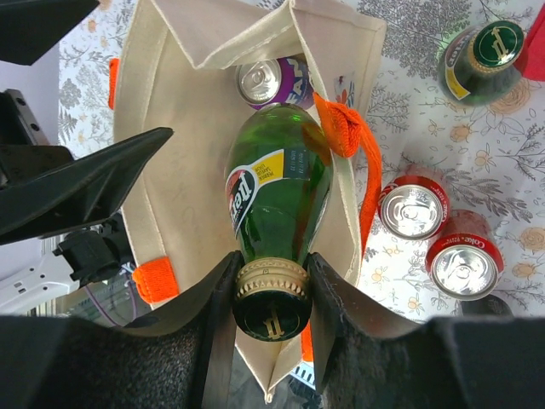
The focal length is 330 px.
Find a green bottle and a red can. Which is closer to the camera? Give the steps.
Green bottle: at (278, 170), depth ≈ 16.2 cm
Red can: at (464, 262), depth ≈ 29.9 cm
Depths: 16.2 < 29.9
Closer: green bottle
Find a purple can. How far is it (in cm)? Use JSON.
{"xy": [271, 81], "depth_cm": 33.9}
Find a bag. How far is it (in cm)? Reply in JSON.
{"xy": [186, 46], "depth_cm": 21.6}
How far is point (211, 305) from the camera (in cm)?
8.4
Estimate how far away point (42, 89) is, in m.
0.67
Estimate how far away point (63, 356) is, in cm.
3.1
